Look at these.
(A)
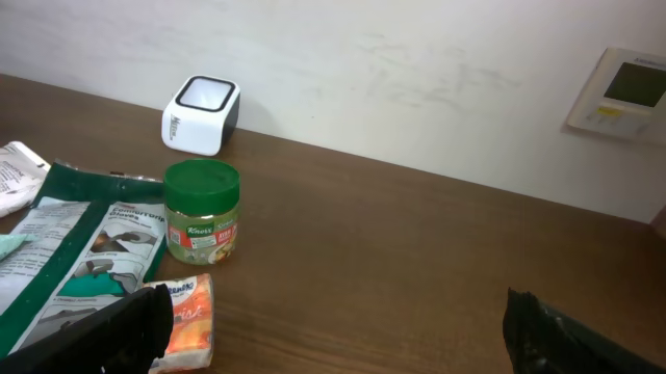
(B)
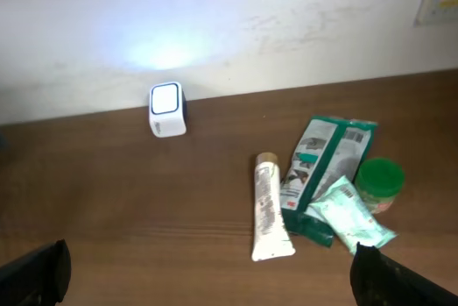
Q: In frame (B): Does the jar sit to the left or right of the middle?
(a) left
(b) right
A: (b)
